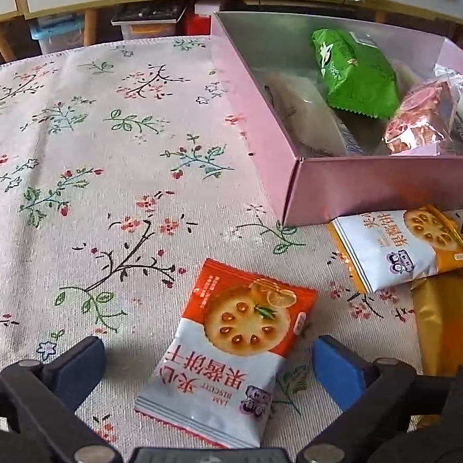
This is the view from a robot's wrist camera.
If a hook dragged the pink box seen at (309, 189) horizontally until it lined up with the picture's centre, would it move right or left?
=> Left.
Suppose a half-photo thumbnail must exclude the yellow biscuit packet seen at (396, 246). Which half, right or left, should it show?
=> Left.
Suppose the floral cloth seen at (38, 204) gets flicked horizontally so it leaves the picture as soon as possible. Does it go right or left?
=> Left.
